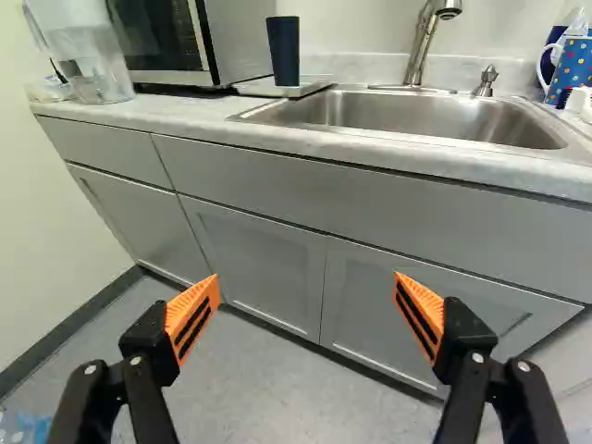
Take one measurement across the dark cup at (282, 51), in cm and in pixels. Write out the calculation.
True span ≈ 7.8 cm
Edges: (270, 51), (299, 51)
Apparent span = 299 − 270 = 29 px
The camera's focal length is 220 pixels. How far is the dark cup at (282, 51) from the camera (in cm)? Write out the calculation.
Distance from the camera = focal length × true span ÷ apparent span = 220 × 7.8 ÷ 29 = 59.2 cm
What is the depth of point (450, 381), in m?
0.112
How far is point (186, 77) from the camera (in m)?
0.618
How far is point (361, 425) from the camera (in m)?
0.759
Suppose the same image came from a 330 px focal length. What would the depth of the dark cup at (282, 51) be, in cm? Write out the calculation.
Distance from the camera = focal length × true span ÷ apparent span = 330 × 7.8 ÷ 29 = 88.8 cm
